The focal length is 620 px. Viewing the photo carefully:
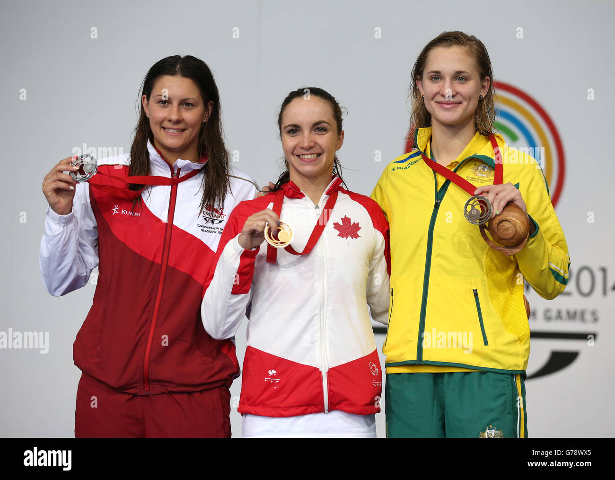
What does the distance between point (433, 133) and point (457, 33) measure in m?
0.32

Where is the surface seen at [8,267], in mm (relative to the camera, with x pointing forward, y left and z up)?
(3527, 1714, -156)

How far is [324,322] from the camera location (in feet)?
5.99

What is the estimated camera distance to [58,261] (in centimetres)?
197

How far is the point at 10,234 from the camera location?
3.54 metres

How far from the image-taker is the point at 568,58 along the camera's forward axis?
12.1 ft

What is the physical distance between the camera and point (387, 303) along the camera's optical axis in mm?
2055

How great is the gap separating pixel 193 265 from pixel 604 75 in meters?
2.96

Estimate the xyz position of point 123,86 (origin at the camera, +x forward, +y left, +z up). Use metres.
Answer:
(3.58, 1.07, 0.89)

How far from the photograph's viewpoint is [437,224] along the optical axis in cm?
188

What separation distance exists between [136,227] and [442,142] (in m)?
1.03

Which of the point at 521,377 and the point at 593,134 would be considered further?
the point at 593,134

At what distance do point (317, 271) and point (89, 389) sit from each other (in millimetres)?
819

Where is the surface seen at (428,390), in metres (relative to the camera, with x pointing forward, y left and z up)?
(1.80, -0.35, -0.44)

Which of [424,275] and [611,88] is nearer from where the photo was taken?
[424,275]

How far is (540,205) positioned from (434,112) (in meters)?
0.43

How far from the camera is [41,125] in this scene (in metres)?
3.58

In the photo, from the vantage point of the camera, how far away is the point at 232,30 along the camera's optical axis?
3564 millimetres

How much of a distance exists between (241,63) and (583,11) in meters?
2.07

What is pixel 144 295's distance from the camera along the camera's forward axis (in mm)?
1954
